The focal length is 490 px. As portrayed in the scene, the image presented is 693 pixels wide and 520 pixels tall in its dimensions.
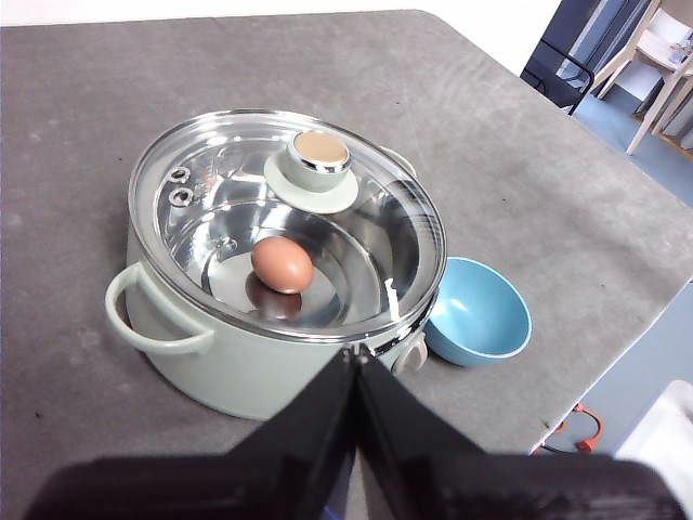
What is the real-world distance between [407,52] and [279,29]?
0.246 metres

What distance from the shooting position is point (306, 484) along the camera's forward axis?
7.0cm

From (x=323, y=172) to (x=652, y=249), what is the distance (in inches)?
24.43

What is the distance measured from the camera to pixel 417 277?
379mm

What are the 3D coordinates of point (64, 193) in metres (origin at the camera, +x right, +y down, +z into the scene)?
(-0.289, -0.067, 0.492)

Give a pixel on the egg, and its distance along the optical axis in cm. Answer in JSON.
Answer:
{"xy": [279, 264], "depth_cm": 41.4}

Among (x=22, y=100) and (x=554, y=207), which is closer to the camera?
(x=22, y=100)

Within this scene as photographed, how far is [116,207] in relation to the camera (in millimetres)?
499

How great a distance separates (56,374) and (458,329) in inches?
14.31

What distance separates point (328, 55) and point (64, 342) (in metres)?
0.640

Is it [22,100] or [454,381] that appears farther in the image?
[22,100]

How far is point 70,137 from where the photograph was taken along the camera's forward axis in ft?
1.785

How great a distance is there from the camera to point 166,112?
2.031ft

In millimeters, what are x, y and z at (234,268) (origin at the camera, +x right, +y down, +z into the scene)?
(-109, 7, 444)

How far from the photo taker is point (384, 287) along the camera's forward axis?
44.3 cm

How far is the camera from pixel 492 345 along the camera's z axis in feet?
1.599

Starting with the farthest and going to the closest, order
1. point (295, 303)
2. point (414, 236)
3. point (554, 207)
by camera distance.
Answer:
point (554, 207), point (295, 303), point (414, 236)

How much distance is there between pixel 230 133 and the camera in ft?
1.371
